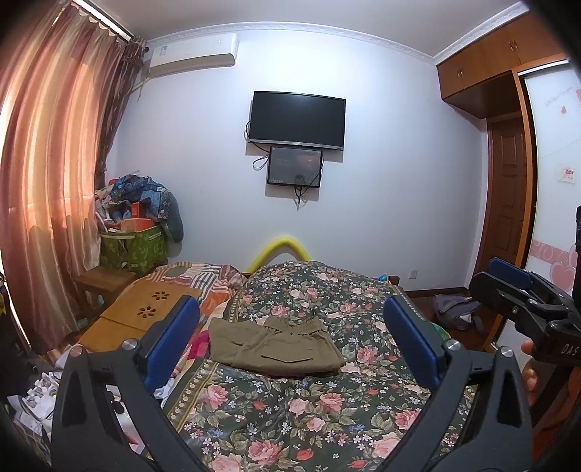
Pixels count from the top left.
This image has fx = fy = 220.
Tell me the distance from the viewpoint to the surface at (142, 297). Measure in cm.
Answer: ~73.3 cm
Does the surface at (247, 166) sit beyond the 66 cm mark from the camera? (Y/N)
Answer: Y
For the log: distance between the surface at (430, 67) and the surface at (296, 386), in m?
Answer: ~2.707 m
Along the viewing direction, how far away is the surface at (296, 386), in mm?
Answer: ~405 mm
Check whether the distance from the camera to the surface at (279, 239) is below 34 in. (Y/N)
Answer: N
